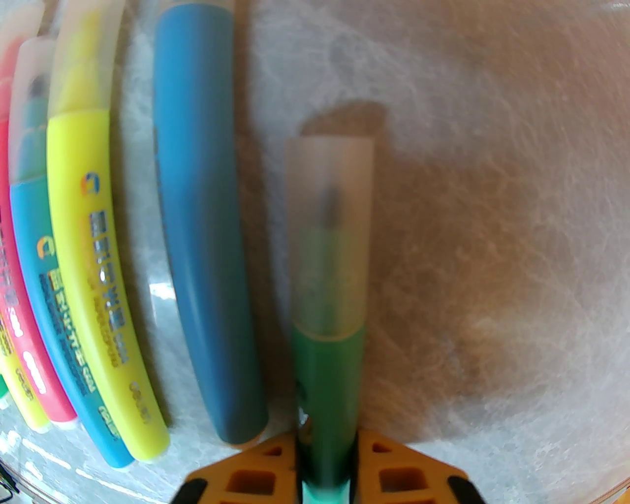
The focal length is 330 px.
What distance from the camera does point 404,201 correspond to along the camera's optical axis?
2.57 inches

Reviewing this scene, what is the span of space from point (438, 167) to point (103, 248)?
0.073 meters

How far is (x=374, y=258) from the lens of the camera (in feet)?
0.229

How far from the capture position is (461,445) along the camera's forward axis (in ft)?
0.314

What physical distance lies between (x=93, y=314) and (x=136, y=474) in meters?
0.092

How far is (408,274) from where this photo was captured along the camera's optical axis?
71 mm

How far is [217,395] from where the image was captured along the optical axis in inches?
2.62

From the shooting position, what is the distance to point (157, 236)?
0.219 ft

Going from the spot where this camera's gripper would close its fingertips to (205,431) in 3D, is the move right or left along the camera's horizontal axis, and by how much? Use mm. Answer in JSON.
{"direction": "left", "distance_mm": 37}

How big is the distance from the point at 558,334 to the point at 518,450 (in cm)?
6.0

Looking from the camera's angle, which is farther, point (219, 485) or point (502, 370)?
point (502, 370)

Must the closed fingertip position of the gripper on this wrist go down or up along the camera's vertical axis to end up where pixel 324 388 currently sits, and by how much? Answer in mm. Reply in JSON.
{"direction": "up", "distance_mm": 24}

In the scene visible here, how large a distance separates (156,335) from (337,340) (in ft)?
0.153

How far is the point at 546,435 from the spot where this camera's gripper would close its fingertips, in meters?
0.100

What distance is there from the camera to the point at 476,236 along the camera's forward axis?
0.068 m

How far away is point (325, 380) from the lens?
0.066 m

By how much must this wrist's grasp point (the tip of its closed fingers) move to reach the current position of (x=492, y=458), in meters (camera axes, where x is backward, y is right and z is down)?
(-0.012, 0.069, 0.027)

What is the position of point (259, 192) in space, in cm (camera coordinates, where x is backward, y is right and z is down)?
(-6.4, -1.1, -1.6)

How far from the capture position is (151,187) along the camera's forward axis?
2.47 inches

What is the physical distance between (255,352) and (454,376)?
5.4 centimetres

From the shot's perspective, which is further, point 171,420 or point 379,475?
point 171,420

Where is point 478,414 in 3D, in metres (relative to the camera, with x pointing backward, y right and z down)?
(-0.090, 0.052, 0.047)

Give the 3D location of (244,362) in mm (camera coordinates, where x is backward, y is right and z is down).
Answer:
(-68, -15, 19)

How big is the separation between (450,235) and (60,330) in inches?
3.81

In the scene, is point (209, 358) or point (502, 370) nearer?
point (209, 358)
